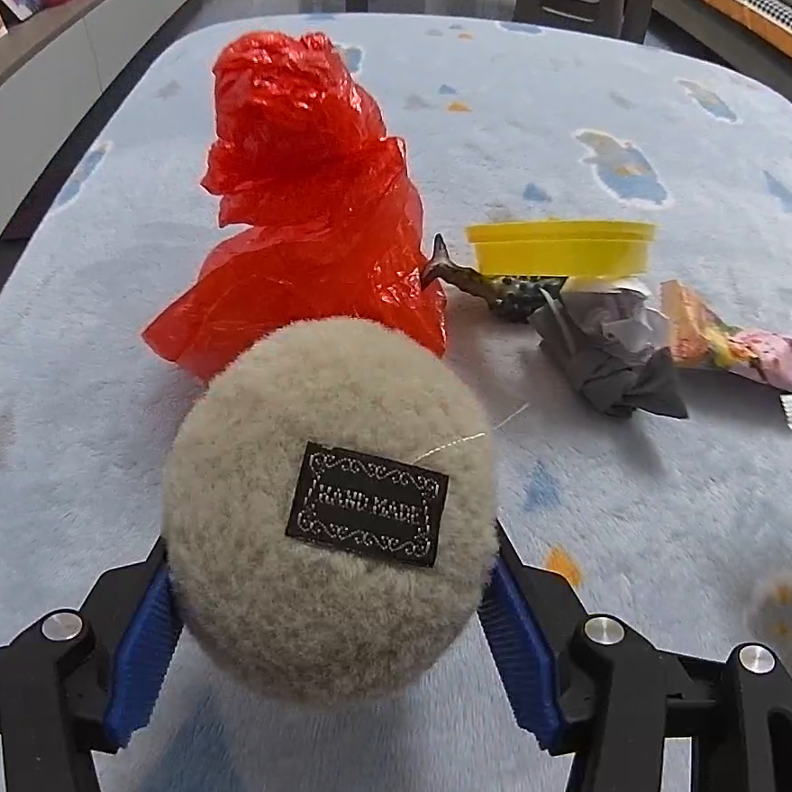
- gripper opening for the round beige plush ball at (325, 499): 5.9 cm
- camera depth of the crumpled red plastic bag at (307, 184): 16.9 cm
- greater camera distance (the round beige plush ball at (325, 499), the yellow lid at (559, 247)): The yellow lid
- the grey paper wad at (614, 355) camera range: 17.9 cm
